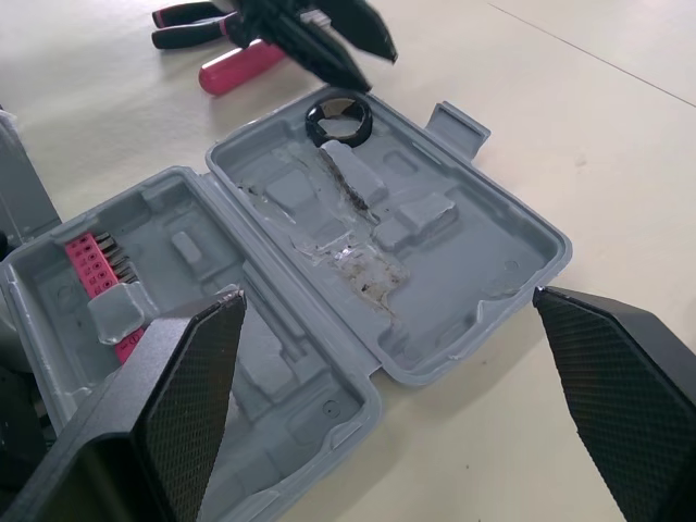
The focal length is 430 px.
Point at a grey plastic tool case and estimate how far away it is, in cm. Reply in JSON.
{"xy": [399, 287], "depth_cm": 22.4}
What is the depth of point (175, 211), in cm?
25.8
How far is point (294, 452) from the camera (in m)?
0.177
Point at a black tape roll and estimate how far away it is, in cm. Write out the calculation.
Position in the image: (351, 108)
Edges: (306, 121), (372, 121)
Apparent size = 372 - 306 = 66 px
Real size ~ 4.4 cm
Depth = focal length * real size / apparent size = 430 * 4.4 / 66 = 28.7 cm
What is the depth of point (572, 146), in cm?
29.0
